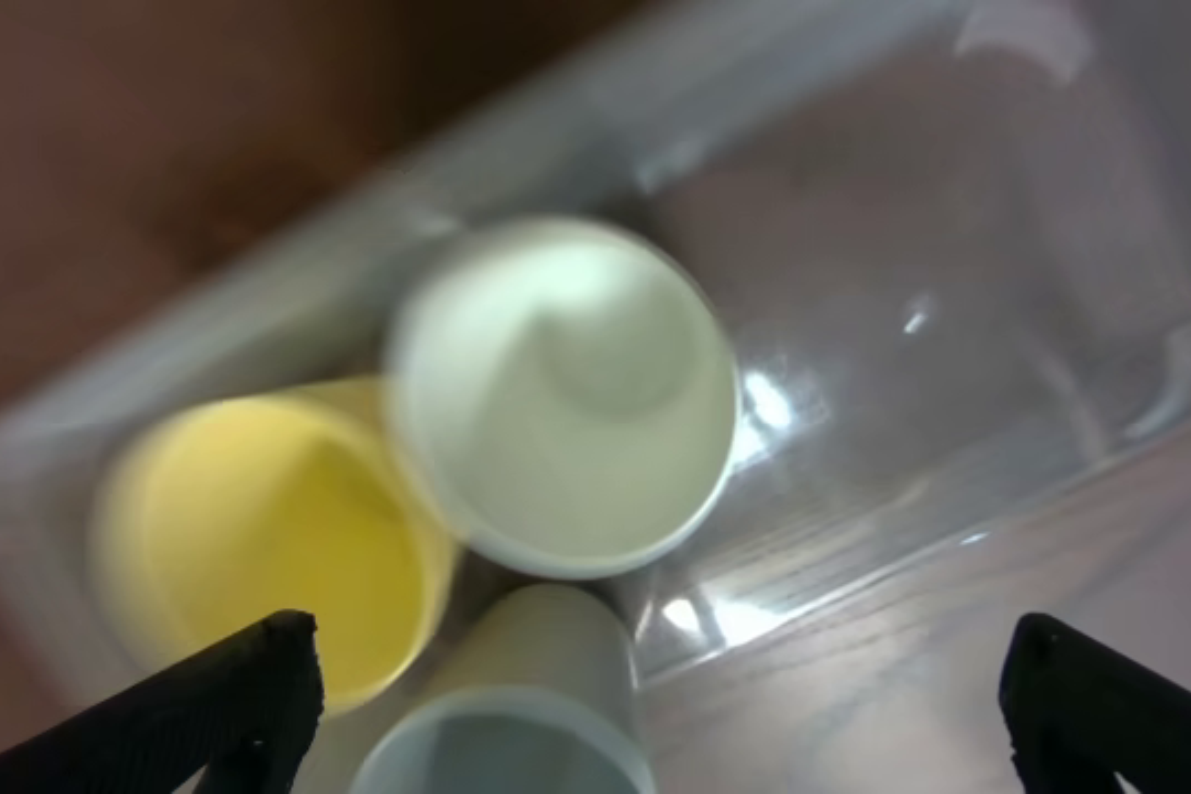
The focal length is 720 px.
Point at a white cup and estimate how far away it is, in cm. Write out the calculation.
Position in the image: (565, 406)
Endpoints: (563, 219), (563, 576)
Span in the image = 576 − 219 = 357 px
Actual span ≈ 8.0 cm
Distance = focal length × actual span ÷ span in the image = 720 × 8.0 ÷ 357 = 16.1 cm
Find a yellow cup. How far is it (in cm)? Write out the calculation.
Position in the image: (261, 519)
Endpoints: (200, 407), (344, 710)
Span in the image = √((344 − 200)² + (710 − 407)²) = 335 px
Actual span ≈ 8.0 cm
Distance = focal length × actual span ÷ span in the image = 720 × 8.0 ÷ 335 = 17.2 cm
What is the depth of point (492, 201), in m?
0.24
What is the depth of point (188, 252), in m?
0.25
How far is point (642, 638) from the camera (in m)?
0.27
